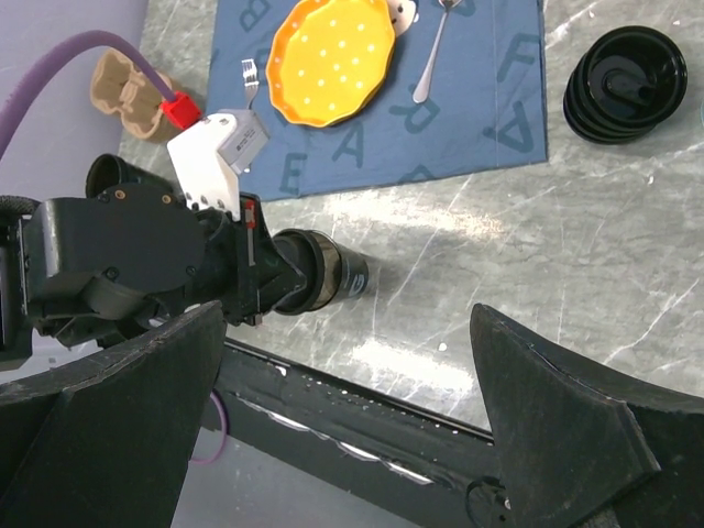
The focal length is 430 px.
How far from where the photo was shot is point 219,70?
68.7 centimetres

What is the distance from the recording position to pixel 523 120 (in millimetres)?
464

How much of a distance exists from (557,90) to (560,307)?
0.228 meters

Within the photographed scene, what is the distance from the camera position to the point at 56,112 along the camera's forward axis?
0.744 metres

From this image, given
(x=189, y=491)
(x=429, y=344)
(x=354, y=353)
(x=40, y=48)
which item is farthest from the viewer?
(x=40, y=48)

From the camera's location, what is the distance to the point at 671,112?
0.368m

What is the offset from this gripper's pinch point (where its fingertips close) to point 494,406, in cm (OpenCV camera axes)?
(4.4, 2.3, -2.5)

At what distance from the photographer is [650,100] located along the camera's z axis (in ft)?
1.237

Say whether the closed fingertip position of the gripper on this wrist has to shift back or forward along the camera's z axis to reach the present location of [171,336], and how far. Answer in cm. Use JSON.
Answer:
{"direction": "back", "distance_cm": 3.7}

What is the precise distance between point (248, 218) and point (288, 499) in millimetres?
429

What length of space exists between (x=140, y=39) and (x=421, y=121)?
0.666 meters

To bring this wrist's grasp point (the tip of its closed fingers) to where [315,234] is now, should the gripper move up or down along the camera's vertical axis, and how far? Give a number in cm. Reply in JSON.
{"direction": "up", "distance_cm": 4.6}

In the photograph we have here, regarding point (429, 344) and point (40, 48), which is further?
point (40, 48)

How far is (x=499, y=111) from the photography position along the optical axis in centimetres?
47.6

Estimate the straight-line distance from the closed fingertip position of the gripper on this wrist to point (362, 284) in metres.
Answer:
0.371

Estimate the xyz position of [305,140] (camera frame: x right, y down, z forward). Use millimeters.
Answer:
(-76, -168, 597)

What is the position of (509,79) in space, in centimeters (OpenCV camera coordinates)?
(16.5, -20.1, 47.4)

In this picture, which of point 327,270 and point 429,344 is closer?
point 327,270

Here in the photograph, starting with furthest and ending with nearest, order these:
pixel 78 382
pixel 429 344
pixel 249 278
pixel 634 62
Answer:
pixel 429 344, pixel 634 62, pixel 249 278, pixel 78 382

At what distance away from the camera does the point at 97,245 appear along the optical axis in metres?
0.188

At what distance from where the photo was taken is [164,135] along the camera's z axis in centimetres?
67.8

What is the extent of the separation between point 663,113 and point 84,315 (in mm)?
457

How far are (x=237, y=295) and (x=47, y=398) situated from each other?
0.810ft

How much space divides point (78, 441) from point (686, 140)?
0.499 metres

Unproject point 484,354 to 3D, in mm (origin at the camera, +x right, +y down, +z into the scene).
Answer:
(39, 29, 134)

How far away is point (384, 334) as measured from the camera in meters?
0.522

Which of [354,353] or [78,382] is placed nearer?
[78,382]
